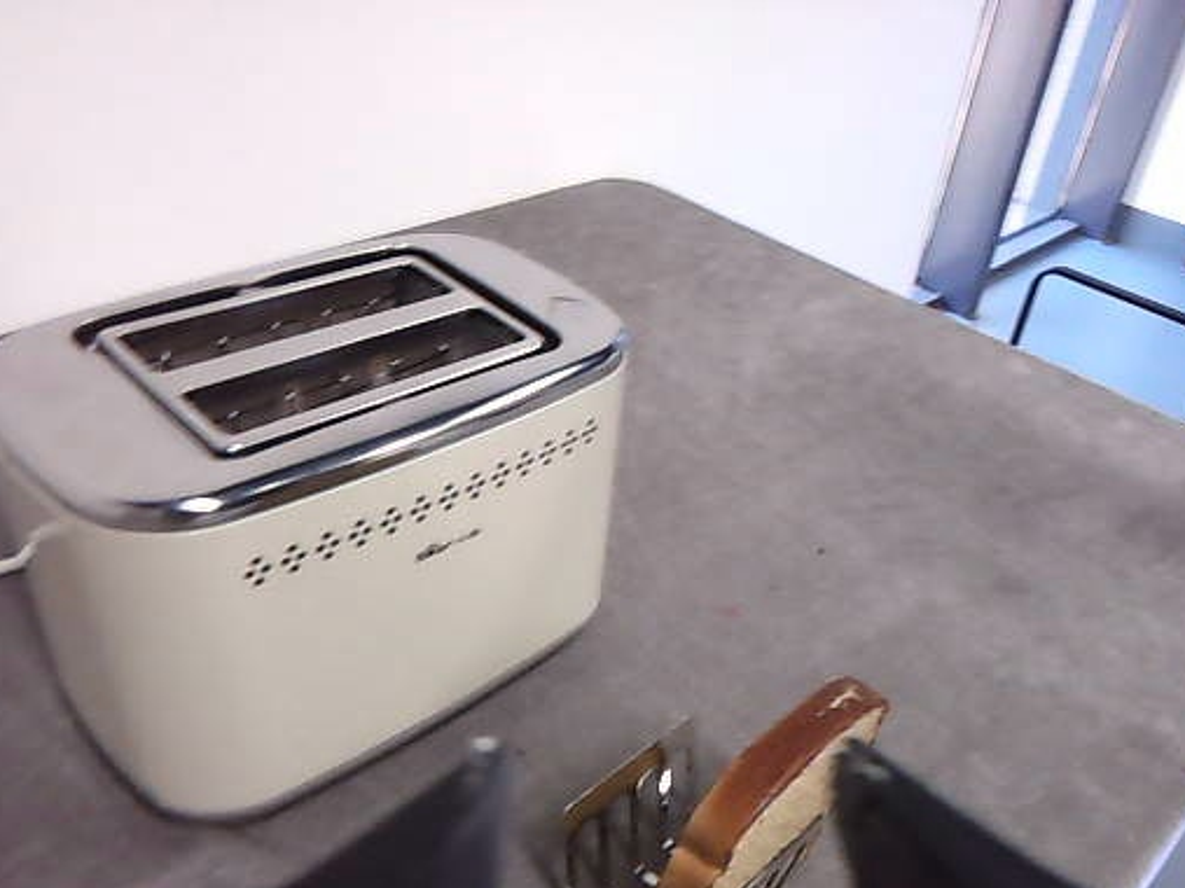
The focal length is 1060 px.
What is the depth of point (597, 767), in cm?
51.4
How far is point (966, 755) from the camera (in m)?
0.549
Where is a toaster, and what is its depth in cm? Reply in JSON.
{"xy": [307, 550], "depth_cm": 38.6}
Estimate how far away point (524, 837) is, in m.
0.478
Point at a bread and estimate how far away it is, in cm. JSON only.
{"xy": [749, 819], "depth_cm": 33.9}
